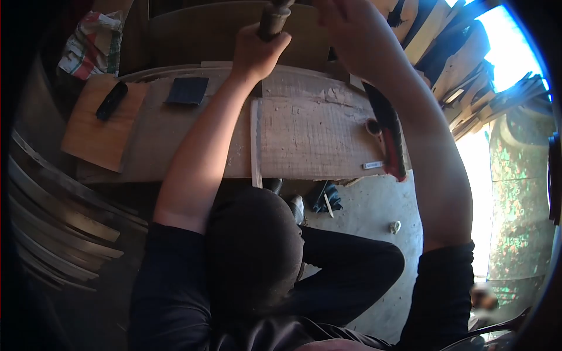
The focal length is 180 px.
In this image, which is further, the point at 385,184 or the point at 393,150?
the point at 385,184

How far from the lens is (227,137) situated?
258mm

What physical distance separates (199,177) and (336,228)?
712mm

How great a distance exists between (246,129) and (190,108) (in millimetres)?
150

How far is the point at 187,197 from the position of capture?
0.214 meters

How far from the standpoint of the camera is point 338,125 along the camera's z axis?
48.7cm

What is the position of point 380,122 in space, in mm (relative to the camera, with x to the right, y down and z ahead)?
(126, -74, 210)

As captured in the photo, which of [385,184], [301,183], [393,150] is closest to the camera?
[393,150]

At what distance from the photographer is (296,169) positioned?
1.419 ft

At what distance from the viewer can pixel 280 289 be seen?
0.219 metres

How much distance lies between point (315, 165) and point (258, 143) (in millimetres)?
152

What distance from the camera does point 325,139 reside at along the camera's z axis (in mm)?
466

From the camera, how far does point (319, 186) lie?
0.777 m

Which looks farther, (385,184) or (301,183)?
(385,184)

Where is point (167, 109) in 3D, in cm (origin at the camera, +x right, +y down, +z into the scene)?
(-28.8, -16.8, 34.4)

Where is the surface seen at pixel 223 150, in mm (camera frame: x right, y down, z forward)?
(-94, -42, 259)

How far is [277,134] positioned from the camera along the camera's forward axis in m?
0.428

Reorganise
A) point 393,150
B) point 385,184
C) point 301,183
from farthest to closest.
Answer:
point 385,184 > point 301,183 > point 393,150

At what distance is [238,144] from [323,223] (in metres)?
0.555

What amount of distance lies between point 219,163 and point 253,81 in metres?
0.139

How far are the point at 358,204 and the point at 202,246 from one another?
80.4cm

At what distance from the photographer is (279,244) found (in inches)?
8.96
